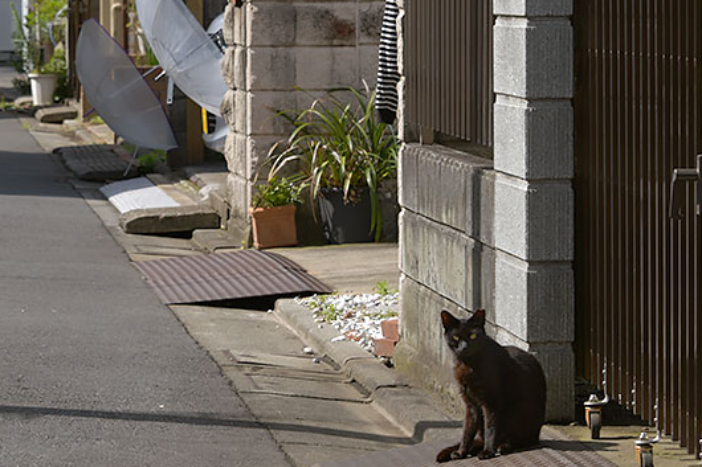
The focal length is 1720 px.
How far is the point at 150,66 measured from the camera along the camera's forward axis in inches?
748

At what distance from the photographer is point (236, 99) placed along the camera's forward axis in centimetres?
1428

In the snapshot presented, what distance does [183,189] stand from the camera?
676 inches

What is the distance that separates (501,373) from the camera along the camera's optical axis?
6658 mm

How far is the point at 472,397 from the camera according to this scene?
6710mm

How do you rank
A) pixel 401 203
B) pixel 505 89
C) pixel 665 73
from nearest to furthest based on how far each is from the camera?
pixel 665 73
pixel 505 89
pixel 401 203

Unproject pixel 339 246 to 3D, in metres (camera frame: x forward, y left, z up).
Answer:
(13.40, 0.09, -0.10)

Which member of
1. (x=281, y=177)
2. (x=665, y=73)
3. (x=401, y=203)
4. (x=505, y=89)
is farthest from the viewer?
(x=281, y=177)

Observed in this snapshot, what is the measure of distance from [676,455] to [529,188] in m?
1.21

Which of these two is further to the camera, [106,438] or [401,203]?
[401,203]

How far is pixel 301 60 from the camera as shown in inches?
541

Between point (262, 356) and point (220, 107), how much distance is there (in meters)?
6.13

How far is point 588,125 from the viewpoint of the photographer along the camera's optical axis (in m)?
6.88

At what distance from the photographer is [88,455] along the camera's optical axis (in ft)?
23.7

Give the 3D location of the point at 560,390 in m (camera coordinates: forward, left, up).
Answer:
(7.17, -0.87, -0.65)

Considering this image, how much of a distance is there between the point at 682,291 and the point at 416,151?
2.71 m

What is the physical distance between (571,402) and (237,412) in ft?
5.80

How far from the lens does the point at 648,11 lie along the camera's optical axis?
625 centimetres

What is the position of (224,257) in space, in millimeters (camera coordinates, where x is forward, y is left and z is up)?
(13010, 960, -181)

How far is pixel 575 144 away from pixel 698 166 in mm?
1277

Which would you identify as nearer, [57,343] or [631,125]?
[631,125]

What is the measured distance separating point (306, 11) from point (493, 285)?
6558 mm

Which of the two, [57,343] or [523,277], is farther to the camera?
[57,343]
